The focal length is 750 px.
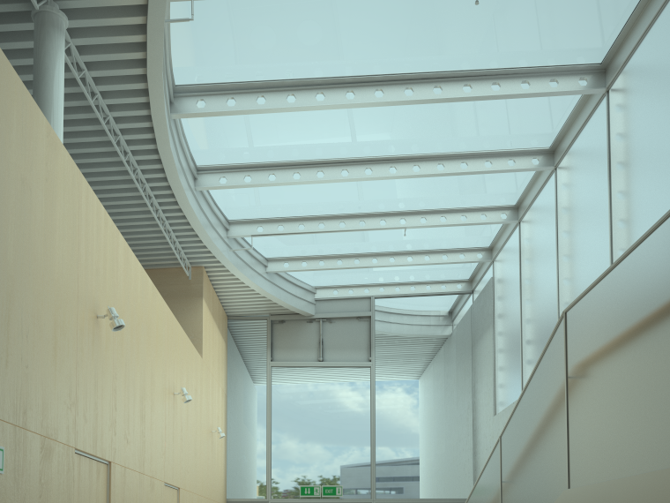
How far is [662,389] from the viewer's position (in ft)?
9.80

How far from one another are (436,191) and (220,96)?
149 inches

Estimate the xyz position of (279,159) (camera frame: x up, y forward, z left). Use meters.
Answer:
(1.05, 9.99, 0.68)

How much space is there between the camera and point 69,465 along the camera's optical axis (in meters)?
5.12

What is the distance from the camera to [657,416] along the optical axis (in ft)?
9.84

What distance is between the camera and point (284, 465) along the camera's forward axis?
13.7 m

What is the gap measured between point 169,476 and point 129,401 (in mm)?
1974

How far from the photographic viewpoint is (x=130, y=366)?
23.1ft

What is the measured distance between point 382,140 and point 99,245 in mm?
4336

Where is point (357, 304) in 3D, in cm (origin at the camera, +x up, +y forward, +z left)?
(-98, 1489, -43)

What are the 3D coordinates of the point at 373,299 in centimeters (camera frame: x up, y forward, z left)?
(-90, 1489, -74)

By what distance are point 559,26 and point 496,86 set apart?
99 cm

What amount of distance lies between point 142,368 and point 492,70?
15.2 ft

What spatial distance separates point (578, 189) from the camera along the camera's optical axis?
30.3 feet

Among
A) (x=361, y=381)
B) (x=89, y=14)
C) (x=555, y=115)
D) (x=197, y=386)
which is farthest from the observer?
(x=361, y=381)

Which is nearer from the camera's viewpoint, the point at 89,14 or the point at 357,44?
the point at 89,14

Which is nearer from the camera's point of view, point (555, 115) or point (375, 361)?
point (555, 115)

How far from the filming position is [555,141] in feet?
32.9

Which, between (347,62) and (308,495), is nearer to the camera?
(347,62)

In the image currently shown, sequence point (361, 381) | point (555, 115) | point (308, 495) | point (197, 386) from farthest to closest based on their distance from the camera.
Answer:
1. point (361, 381)
2. point (308, 495)
3. point (197, 386)
4. point (555, 115)

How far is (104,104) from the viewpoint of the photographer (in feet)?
25.0

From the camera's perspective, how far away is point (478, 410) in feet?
44.8

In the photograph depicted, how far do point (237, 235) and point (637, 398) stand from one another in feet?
29.2
